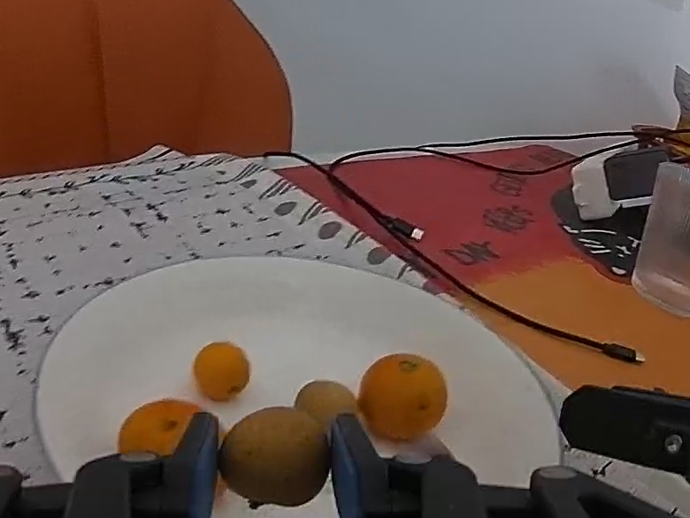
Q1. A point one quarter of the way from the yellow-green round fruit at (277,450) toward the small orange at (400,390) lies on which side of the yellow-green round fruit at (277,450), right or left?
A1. Right

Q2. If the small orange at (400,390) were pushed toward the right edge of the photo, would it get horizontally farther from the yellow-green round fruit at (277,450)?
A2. Yes

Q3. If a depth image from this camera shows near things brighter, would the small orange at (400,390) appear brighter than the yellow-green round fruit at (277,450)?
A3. No

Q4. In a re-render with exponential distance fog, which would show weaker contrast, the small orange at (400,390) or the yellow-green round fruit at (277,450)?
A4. The small orange

